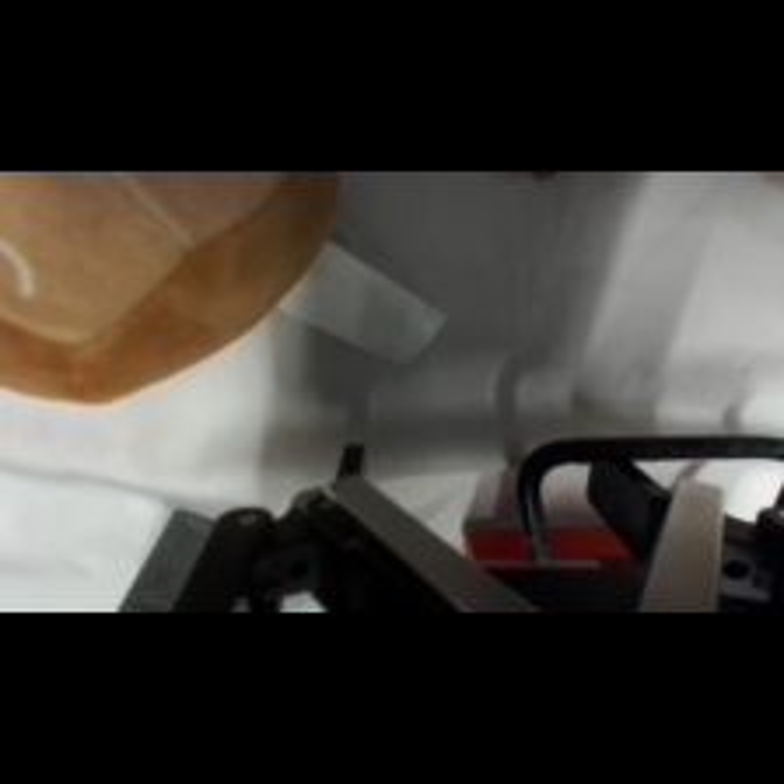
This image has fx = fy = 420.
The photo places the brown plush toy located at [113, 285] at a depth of 7.5 cm.
